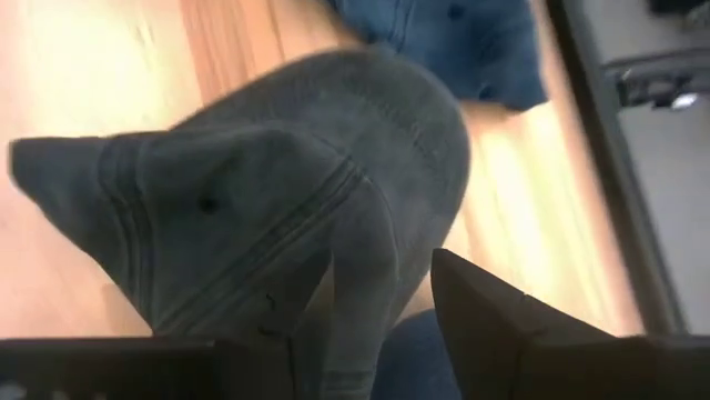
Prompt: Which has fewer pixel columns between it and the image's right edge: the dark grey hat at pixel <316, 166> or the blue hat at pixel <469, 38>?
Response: the blue hat

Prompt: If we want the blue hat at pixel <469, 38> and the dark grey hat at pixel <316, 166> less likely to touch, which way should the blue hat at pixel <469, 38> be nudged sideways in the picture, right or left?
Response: right

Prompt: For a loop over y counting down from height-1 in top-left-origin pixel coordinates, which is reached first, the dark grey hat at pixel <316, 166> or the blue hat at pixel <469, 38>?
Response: the dark grey hat

